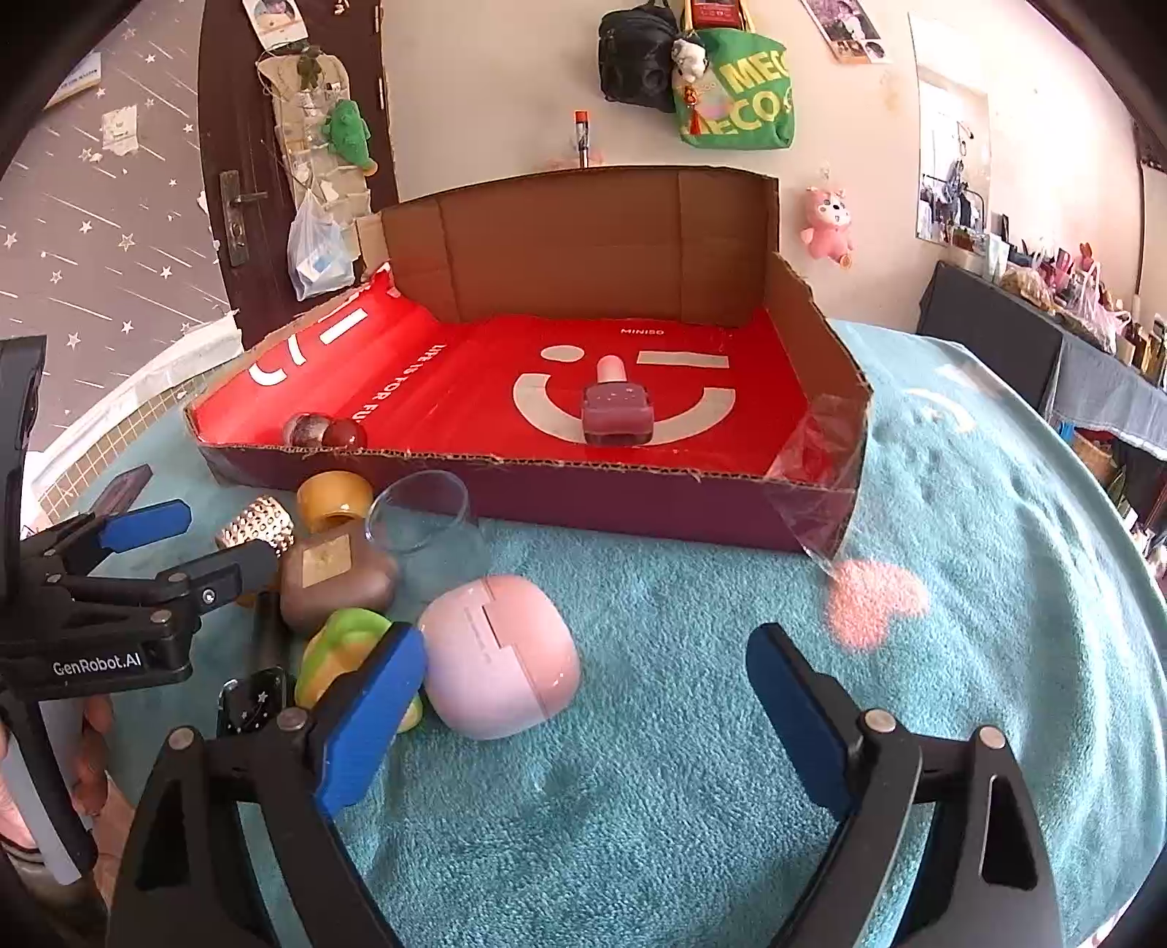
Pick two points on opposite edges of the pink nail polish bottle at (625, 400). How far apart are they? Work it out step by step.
Real size ≈ 3.2 cm
Edge pixels: (583, 400), (649, 400)
Size in the image = 649 - 583 = 66 px
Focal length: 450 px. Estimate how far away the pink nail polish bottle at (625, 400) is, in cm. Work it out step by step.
Distance = focal length · real size / size in the image = 450 · 3.2 / 66 = 21.8 cm
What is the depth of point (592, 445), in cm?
22.1
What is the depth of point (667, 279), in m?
0.332
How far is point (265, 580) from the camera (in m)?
0.135
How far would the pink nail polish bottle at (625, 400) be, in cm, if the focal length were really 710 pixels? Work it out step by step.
Distance = focal length · real size / size in the image = 710 · 3.2 / 66 = 34.4 cm
